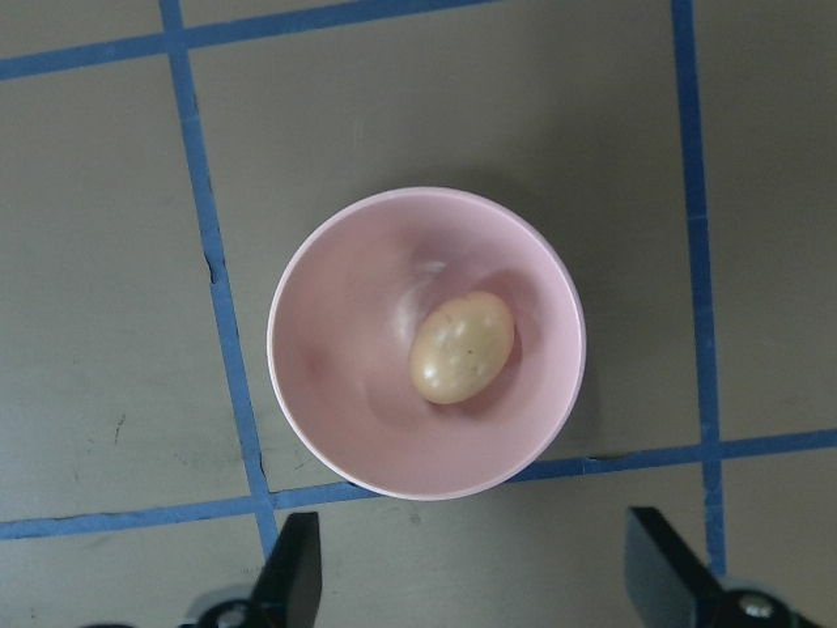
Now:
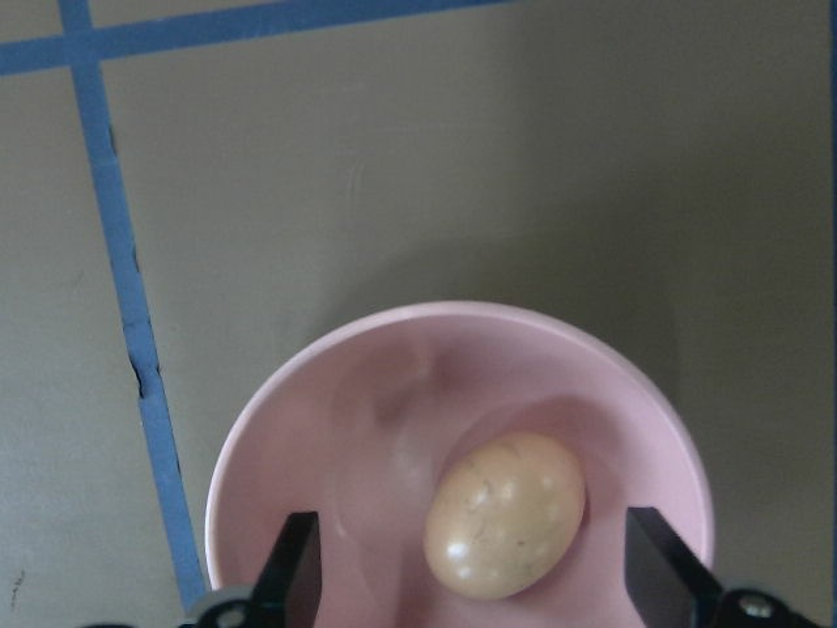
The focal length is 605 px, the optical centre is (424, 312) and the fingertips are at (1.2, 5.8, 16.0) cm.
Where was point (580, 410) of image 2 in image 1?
[512, 278]
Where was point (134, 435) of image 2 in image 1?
[206, 310]
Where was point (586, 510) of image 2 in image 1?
[517, 348]
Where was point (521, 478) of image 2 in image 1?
[470, 316]
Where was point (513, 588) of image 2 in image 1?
[465, 393]
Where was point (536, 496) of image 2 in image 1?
[481, 330]
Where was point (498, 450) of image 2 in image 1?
[457, 299]
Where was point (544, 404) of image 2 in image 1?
[490, 277]
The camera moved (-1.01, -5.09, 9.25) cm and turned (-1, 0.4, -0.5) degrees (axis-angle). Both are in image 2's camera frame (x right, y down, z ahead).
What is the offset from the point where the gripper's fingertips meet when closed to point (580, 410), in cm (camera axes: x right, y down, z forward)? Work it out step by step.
Match in image 1: (512, 278)
Lens distortion: small
Without the rotation = (512, 278) rotated by (1, -0.4, 0.5) degrees = (508, 268)
Shift in y = 268 - 410 = -142 px
Pixels from centre = 268 - 312 = -44 px
Depth = (focal length * move down - pixels from centre * move ahead) / shift = (605 * (-5.09) - (-44) * 9.25) / (-142) = (-3079.45 - (-407)) / (-142) = -2672.45 / (-142) = 18.8 cm
Right of the camera = (x - centre x) * depth / focal length = (580 - 424) * 18.8 / 605 = 4.8 cm
Down from the camera = (y - centre y) * depth / focal length = (410 - 312) * 18.8 / 605 = 3.0 cm
Offset = (right, down, depth) - fingertips = (4.8, 3.0, 18.8) - (1.2, 5.8, 16.0) = (3.6, -2.8, 2.8) cm
Between the fingers? no
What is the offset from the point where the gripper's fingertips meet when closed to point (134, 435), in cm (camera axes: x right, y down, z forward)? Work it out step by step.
Match in image 1: (206, 310)
Lens distortion: small
Without the rotation = (206, 310) rotated by (1, -0.4, 0.5) degrees = (201, 297)
Shift in y = 297 - 435 = -138 px
Pixels from centre = 297 - 312 = -15 px
Depth = (focal length * move down - pixels from centre * move ahead) / shift = (605 * (-5.09) - (-15) * 9.25) / (-138) = (-3079.45 - (-138.75)) / (-138) = -2940.7 / (-138) = 21.3 cm
Right of the camera = (x - centre x) * depth / focal length = (134 - 424) * 21.3 / 605 = -10.2 cm
Down from the camera = (y - centre y) * depth / focal length = (435 - 312) * 21.3 / 605 = 4.3 cm
Offset = (right, down, depth) - fingertips = (-10.2, 4.3, 21.3) - (1.2, 5.8, 16.0) = (-11.4, -1.5, 5.3) cm
Between the fingers? no
